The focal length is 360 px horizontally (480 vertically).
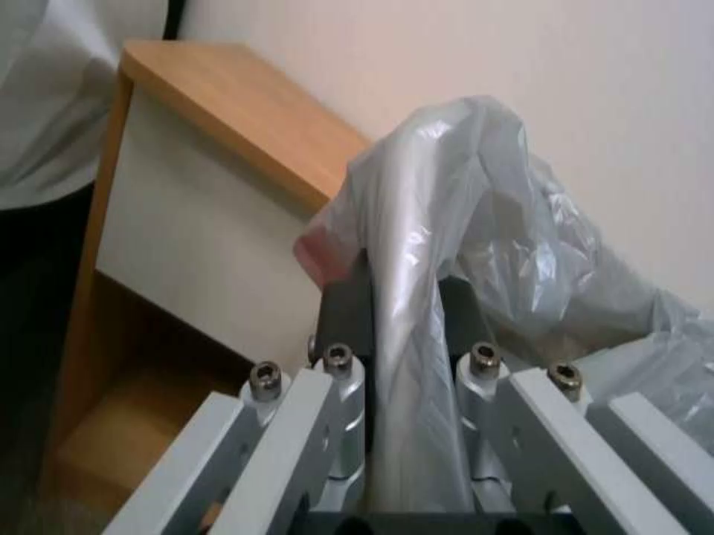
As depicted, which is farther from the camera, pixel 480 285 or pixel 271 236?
pixel 271 236

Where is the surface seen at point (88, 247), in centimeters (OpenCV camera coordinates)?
(-24.5, -1.4, 32.7)

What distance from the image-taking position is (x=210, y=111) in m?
0.276

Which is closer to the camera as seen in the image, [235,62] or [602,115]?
[235,62]

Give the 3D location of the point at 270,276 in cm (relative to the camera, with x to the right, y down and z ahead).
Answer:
(-8.2, 0.5, 33.7)

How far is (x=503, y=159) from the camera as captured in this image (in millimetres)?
127

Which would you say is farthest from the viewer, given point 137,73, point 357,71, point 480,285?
point 357,71

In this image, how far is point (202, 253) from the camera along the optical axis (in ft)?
1.083

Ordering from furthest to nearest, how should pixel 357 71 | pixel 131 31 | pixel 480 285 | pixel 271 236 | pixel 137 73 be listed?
1. pixel 357 71
2. pixel 131 31
3. pixel 271 236
4. pixel 137 73
5. pixel 480 285

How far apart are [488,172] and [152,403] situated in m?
0.561

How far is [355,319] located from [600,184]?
2.289 feet

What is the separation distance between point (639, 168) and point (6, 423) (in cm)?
100.5

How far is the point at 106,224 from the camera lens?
321 mm

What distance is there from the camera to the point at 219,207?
31.6 centimetres

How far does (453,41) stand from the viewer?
57.3 cm

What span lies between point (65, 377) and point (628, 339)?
0.488 metres

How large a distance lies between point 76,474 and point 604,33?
878mm

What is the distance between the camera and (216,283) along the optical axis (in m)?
0.340

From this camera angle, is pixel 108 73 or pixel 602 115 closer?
pixel 108 73

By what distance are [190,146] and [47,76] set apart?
0.420ft

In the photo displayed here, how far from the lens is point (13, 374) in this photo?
497 mm

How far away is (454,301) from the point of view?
112mm

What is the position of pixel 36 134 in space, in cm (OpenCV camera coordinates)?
(-27.7, -8.7, 30.8)
